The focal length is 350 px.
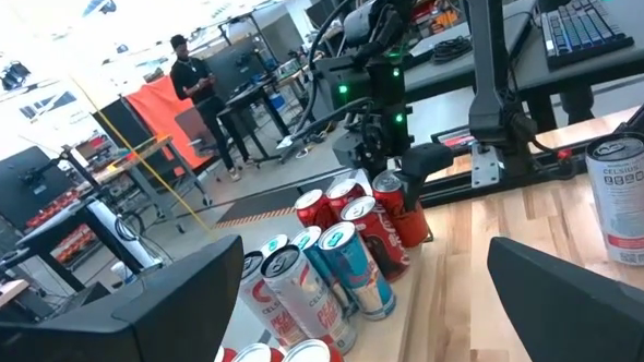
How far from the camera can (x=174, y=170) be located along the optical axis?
4.687 m

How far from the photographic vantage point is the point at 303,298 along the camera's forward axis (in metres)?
0.411

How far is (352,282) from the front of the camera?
449mm

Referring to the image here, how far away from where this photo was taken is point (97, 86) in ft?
17.222

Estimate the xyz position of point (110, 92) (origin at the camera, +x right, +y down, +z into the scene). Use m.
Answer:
(-3.113, -1.311, 5.326)

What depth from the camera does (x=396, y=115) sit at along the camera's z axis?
0.467 metres

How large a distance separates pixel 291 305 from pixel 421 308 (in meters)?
0.210

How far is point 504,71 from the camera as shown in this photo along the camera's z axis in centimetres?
56.7

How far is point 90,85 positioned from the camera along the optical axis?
17.091 feet

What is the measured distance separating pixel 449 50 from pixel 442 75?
13.6cm

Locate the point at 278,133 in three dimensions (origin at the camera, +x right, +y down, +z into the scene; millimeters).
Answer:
(-614, -681, 5140)

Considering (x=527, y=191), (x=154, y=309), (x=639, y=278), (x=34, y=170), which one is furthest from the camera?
(x=34, y=170)

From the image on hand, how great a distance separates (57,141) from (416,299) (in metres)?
5.931

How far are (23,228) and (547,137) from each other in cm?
315.7

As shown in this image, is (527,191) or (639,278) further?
(527,191)

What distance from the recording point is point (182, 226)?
4.328 metres

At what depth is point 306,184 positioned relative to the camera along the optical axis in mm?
3477

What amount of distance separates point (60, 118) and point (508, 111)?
6000mm

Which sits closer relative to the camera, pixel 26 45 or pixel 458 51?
pixel 458 51

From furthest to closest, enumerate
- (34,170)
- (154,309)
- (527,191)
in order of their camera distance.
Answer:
(34,170) → (527,191) → (154,309)

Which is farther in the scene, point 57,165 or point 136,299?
point 57,165

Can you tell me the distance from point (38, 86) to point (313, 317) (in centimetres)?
608.1

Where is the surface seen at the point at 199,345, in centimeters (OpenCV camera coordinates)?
(-2.8, 3.7, 7.9)
